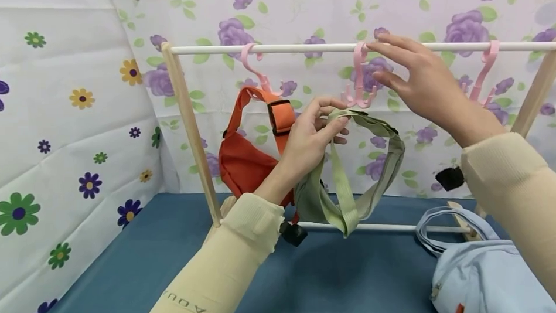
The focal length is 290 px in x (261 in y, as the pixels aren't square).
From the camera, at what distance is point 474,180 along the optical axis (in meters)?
0.30

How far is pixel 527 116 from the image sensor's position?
0.44 metres

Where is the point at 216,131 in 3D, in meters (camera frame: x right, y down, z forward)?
(-0.151, -0.069, 0.728)

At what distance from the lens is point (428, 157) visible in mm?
670

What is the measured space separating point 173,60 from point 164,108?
22.5cm

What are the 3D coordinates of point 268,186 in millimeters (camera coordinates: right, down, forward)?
(-12, 44, 375)

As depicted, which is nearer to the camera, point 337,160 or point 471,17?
point 337,160

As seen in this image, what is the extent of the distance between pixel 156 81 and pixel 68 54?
156mm

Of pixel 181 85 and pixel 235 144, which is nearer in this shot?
pixel 181 85

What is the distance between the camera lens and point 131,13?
1.858 feet

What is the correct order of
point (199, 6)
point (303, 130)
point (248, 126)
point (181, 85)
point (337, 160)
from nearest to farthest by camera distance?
point (303, 130), point (337, 160), point (181, 85), point (199, 6), point (248, 126)

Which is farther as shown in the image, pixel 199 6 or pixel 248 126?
pixel 248 126

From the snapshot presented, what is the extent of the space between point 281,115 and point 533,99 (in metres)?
0.41

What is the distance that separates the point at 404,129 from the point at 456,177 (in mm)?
328

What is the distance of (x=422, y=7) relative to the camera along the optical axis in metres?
0.51

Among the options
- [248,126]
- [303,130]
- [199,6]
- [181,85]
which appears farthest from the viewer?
[248,126]

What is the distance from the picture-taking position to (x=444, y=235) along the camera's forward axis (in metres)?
0.62

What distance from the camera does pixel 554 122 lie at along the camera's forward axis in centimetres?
57.2

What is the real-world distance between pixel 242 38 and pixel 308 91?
0.18m

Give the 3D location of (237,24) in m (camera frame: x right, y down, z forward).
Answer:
(-0.079, -0.290, 0.583)

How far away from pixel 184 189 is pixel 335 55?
575mm

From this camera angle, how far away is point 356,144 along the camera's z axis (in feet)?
2.29

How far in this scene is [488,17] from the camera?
0.50m
